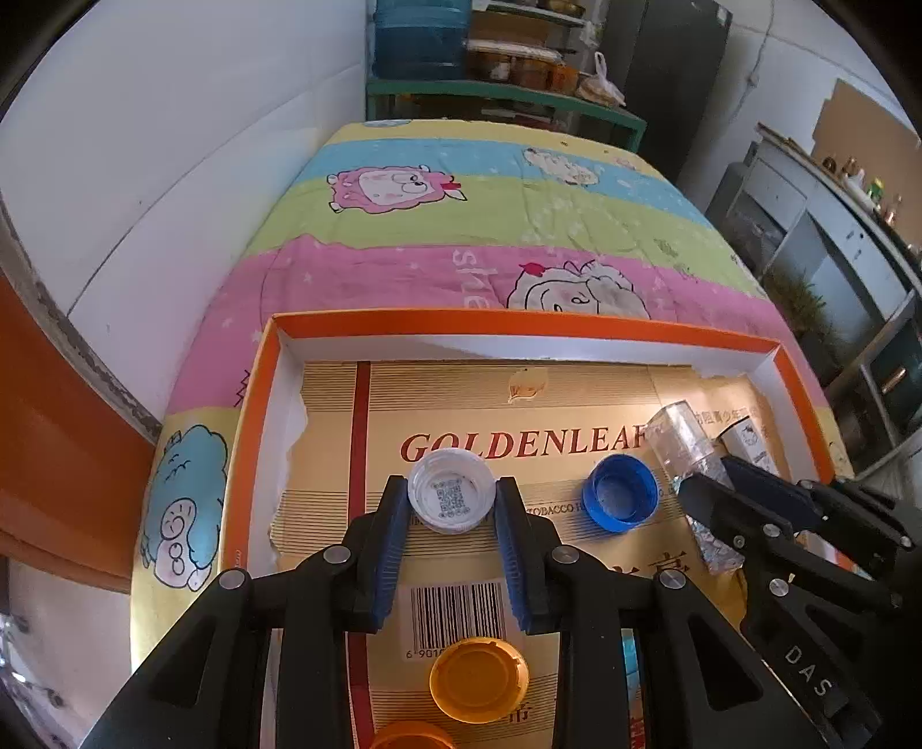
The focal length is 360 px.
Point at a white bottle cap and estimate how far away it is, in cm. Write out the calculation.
Location: (451, 498)
Edge pixels: (452, 447), (452, 534)
Apparent span = 534 - 447 = 87 px
True span: about 3.1 cm
Depth = focal length * true span / apparent span = 360 * 3.1 / 87 = 12.8 cm
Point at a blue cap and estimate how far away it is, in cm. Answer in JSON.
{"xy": [620, 492], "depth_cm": 12.9}
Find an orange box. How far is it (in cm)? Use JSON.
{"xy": [253, 437], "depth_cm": 11.1}
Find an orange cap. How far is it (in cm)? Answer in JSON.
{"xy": [477, 679], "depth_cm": 8.4}
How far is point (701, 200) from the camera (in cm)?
154.7
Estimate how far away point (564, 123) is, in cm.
155.0
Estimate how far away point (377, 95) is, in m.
0.678
